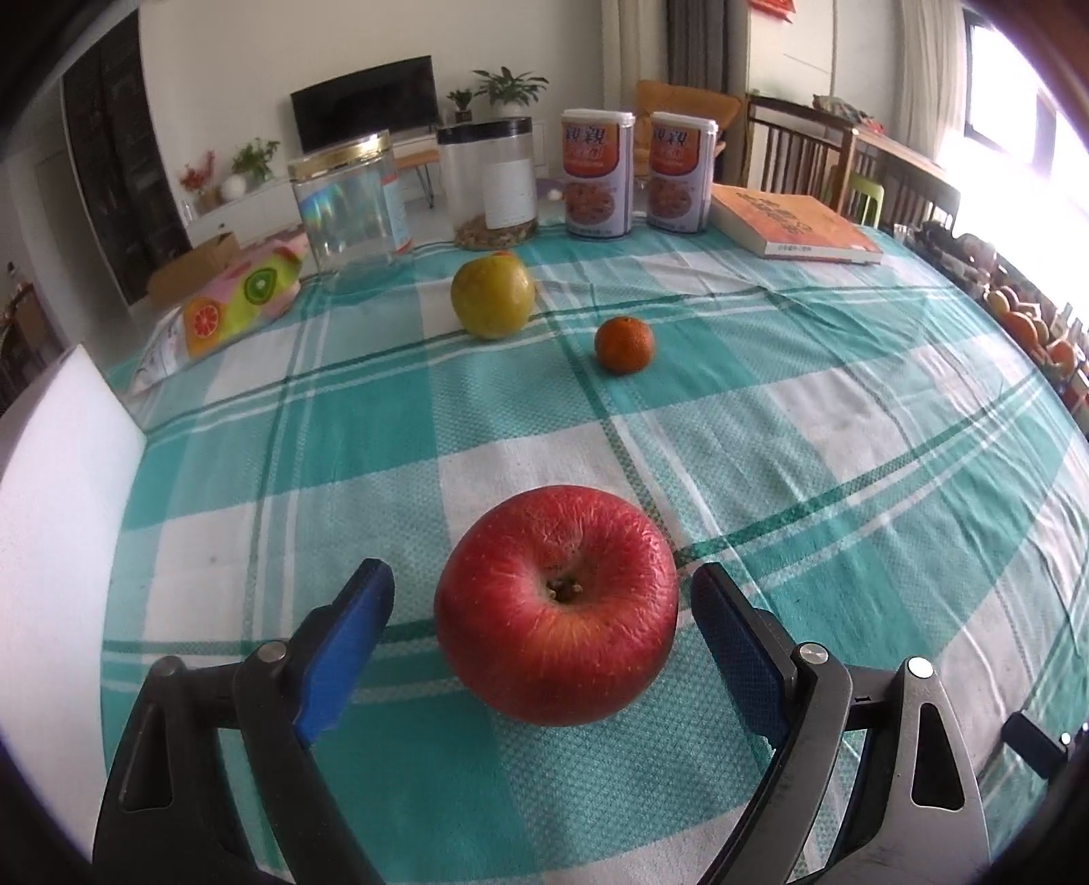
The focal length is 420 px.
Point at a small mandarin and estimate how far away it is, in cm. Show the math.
Position in the image: (623, 342)
Edge pixels: (594, 345), (655, 345)
Span in the image = 655 - 594 = 61 px
Actual span ≈ 3.2 cm
Depth = focal length × actual span / span in the image = 420 × 3.2 / 61 = 22.0 cm
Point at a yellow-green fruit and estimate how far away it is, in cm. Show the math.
Position in the image: (491, 295)
Edge pixels: (455, 312), (533, 282)
Span in the image = √((533 - 455)² + (312 - 282)²) = 84 px
Actual span ≈ 4.8 cm
Depth = focal length × actual span / span in the image = 420 × 4.8 / 84 = 24.0 cm
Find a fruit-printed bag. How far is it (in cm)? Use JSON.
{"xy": [230, 307], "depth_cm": 26.8}
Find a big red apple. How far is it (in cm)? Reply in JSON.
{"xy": [556, 607], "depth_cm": 9.1}
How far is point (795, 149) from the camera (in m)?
1.354
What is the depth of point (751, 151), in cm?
158.1
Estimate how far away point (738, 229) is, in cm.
33.5
